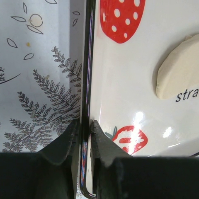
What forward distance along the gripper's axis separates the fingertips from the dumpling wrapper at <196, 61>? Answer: 0.064m.
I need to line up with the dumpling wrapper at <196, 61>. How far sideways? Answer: Right by 0.113m.
